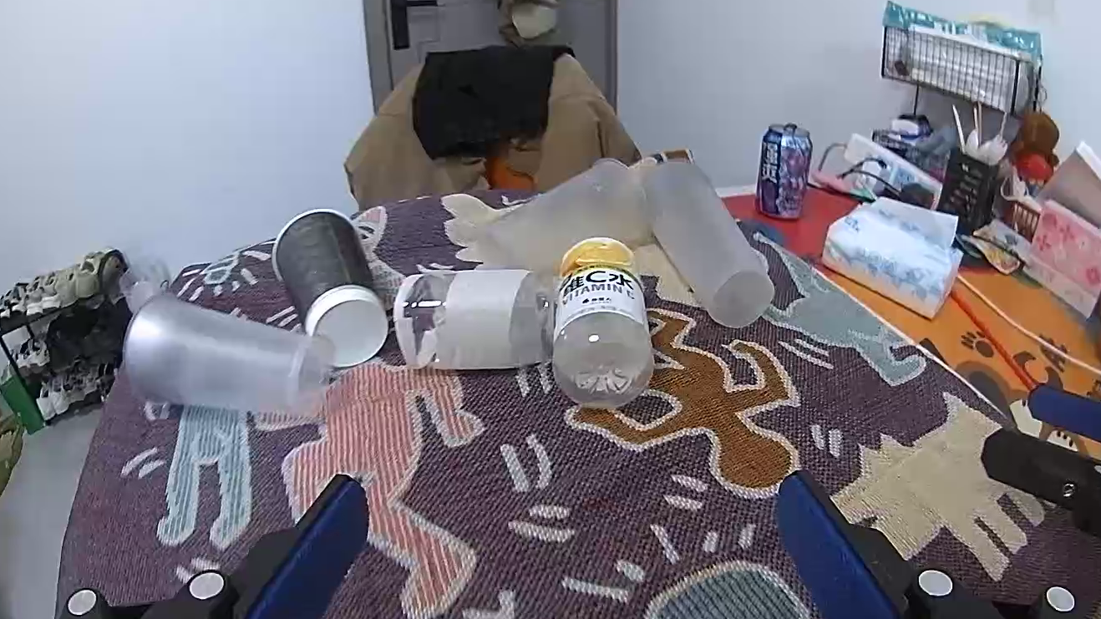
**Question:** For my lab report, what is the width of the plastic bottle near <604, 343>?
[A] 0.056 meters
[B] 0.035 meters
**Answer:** [A] 0.056 meters

